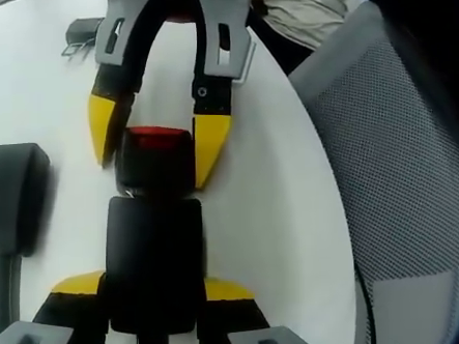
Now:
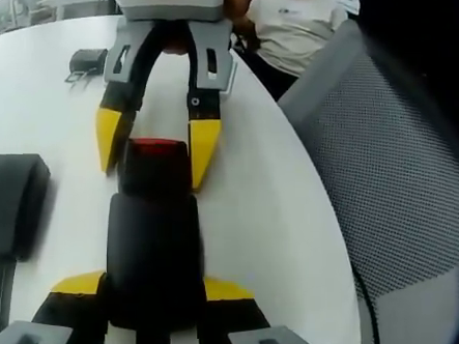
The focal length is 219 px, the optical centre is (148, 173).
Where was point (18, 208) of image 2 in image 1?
[18, 207]
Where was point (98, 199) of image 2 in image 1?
[99, 191]
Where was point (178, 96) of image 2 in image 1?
[185, 72]
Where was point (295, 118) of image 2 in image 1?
[307, 98]
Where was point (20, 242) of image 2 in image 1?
[23, 240]
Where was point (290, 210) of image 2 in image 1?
[297, 201]
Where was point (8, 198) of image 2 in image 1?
[7, 196]
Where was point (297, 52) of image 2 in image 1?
[307, 22]
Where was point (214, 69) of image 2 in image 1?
[227, 47]
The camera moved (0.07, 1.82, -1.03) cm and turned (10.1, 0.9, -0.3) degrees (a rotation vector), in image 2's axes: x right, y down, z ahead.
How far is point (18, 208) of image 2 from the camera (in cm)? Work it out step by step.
In image 1: (18, 207)
Lens distortion: too large to triangulate
Depth ≈ 12.2 cm
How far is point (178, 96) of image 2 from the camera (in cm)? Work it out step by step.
In image 1: (185, 72)
Lens distortion: too large to triangulate
Depth ≈ 24.7 cm
